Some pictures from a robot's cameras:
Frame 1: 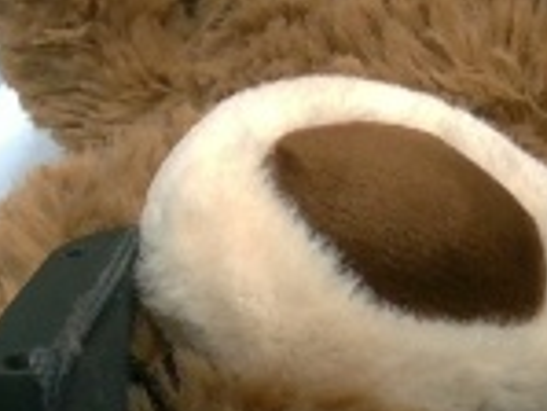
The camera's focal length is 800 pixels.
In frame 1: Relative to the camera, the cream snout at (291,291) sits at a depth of 4 inches.
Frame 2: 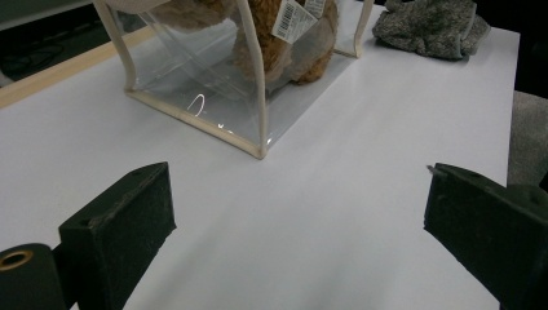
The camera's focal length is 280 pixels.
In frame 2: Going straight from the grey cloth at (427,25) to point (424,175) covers 10 inches.
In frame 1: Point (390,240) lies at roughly 4 inches from the camera.
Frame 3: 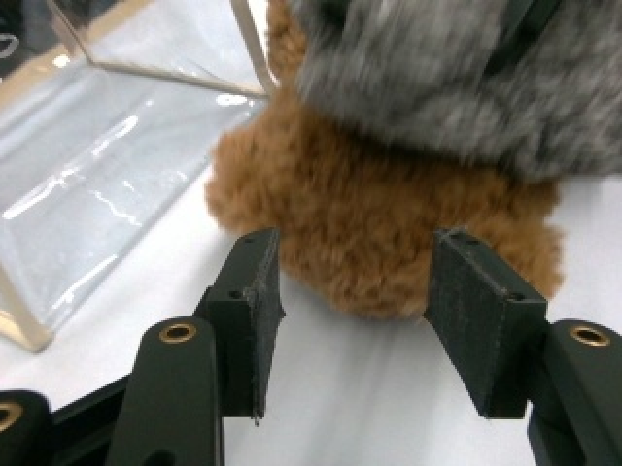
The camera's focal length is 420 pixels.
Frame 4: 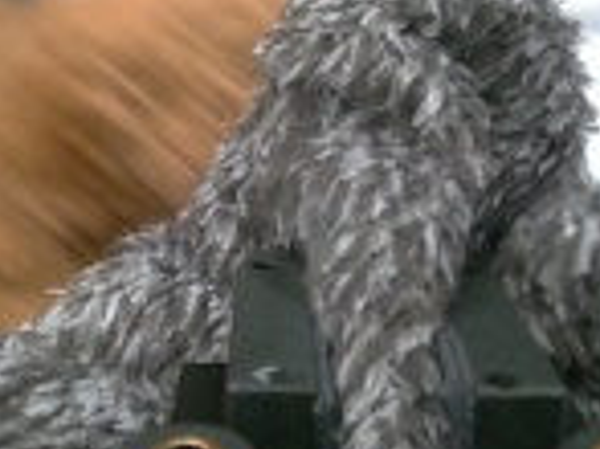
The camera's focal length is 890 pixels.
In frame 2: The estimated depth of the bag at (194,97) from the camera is 13 inches.
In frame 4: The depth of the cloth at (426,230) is 4 inches.
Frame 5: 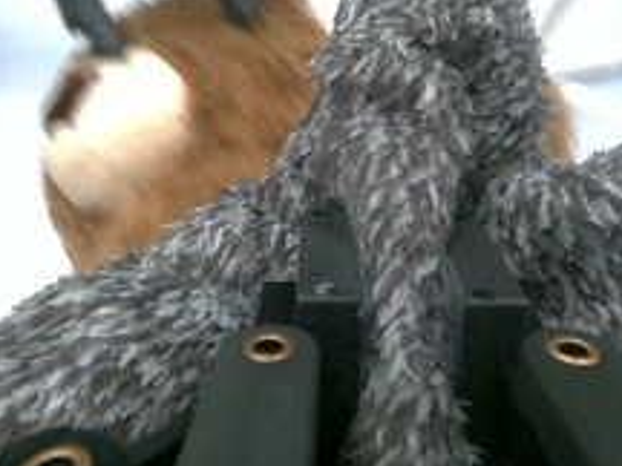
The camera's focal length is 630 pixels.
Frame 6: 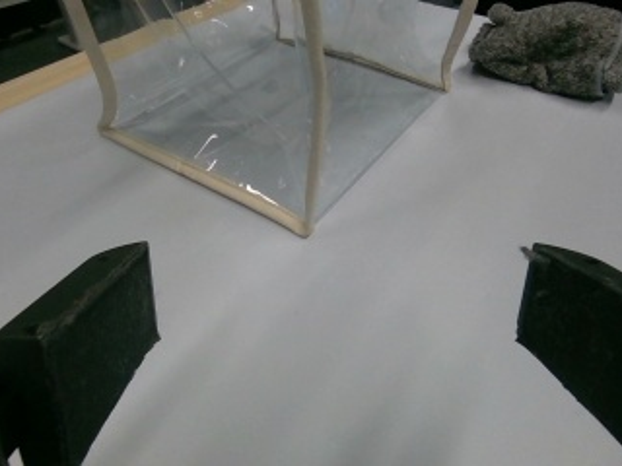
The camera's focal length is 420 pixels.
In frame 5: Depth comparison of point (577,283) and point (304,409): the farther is point (577,283).
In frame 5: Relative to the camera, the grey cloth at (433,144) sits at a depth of 4 inches.
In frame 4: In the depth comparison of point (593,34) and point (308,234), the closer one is point (308,234).
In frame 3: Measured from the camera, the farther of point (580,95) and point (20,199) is point (20,199).
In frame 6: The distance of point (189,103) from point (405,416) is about 12 inches.
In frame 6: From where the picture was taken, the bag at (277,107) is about 15 inches away.
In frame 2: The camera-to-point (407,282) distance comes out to 8 inches.
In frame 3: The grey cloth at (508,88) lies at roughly 5 inches from the camera.
